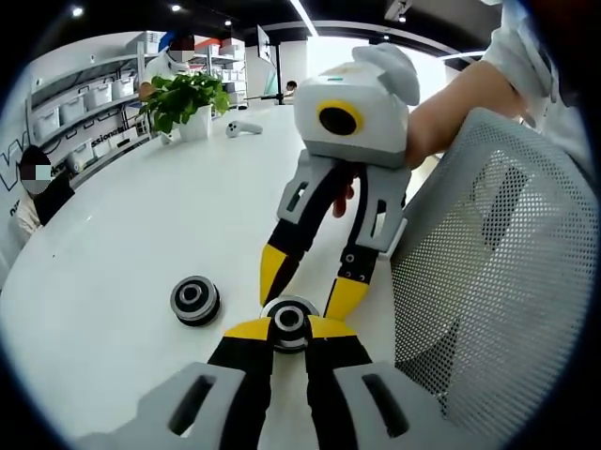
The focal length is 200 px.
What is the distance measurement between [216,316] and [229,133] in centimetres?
61.5

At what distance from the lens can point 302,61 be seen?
12.075ft

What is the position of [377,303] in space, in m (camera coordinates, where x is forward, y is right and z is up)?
(0.151, 0.067, -0.063)

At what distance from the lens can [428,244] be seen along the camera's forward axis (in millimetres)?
175

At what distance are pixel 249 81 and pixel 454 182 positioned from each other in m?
5.57

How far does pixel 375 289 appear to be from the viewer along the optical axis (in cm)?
16.2

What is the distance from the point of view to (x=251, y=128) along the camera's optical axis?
0.59 m

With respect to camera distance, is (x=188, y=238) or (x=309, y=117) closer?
(x=309, y=117)

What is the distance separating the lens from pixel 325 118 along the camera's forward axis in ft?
0.34

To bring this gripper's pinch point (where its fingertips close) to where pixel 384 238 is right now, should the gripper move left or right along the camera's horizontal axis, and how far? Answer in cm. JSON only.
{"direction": "right", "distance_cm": 5.2}

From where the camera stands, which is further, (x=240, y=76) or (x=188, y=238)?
(x=240, y=76)

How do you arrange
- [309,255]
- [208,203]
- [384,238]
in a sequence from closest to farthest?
1. [384,238]
2. [309,255]
3. [208,203]

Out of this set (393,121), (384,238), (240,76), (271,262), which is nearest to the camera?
(393,121)

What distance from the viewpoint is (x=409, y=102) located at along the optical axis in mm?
92

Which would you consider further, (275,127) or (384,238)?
(275,127)

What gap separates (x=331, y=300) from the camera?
122 mm

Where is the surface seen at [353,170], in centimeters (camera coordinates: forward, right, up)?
(15.0, 4.4, 4.7)

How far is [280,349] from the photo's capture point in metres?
0.11

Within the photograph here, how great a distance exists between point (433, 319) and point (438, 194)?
0.12 m

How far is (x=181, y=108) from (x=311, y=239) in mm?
693

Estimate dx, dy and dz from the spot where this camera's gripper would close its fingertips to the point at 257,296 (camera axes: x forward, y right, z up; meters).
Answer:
(0.043, -0.037, 0.001)

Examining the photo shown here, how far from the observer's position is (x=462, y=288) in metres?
0.12

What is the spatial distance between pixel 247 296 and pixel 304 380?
84 mm

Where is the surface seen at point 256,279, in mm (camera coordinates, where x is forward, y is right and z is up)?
(173, -37, -46)

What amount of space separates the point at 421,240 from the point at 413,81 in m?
0.16

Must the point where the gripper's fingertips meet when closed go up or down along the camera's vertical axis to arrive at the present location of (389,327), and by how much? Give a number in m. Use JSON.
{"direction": "down", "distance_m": 0.020}

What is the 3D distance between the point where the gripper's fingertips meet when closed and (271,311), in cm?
2.6
